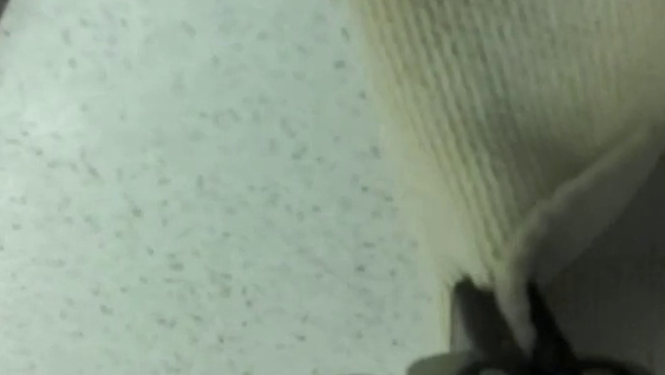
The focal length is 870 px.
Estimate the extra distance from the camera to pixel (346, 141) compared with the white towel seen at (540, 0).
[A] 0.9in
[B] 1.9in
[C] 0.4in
A
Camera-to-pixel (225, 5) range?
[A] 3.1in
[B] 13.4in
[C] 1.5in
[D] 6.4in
D
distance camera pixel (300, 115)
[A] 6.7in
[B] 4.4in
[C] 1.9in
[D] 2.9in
A
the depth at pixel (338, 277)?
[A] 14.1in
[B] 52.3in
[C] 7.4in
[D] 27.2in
C
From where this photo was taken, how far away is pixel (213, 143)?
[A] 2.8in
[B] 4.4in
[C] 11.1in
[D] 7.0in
D
